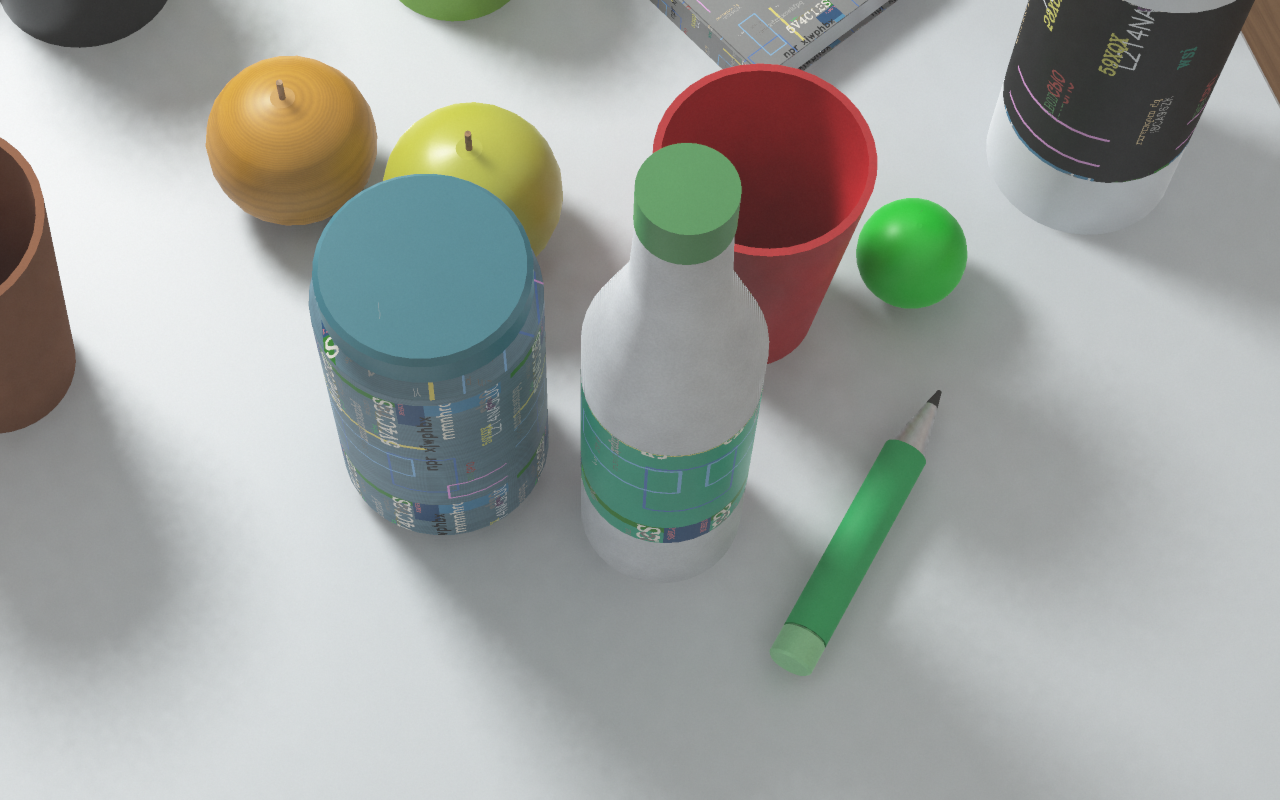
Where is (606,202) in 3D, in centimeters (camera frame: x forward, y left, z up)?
(87.5, 1.3, 7.9)

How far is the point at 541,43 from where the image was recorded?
0.908 m

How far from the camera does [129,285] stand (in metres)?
0.854

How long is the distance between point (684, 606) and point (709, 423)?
0.447 ft

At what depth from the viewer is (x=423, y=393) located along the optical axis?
701 mm

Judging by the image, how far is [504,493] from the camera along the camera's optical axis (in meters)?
0.790

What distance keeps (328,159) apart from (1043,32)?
26.9 centimetres

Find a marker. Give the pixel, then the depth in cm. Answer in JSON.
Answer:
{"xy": [854, 545], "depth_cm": 79.5}

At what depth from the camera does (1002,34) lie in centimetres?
91.5

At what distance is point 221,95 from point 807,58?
0.241 metres

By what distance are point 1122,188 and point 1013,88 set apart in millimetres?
58

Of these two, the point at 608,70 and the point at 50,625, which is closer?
the point at 50,625

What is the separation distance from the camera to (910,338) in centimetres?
85.2

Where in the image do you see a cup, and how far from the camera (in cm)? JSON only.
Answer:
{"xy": [784, 179], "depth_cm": 82.3}

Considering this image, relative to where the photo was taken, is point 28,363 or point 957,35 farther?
point 957,35

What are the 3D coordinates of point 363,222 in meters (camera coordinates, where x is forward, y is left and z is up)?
(0.706, 0.090, 0.057)

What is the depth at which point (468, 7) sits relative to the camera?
35.52 inches

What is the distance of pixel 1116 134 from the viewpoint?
0.808 metres
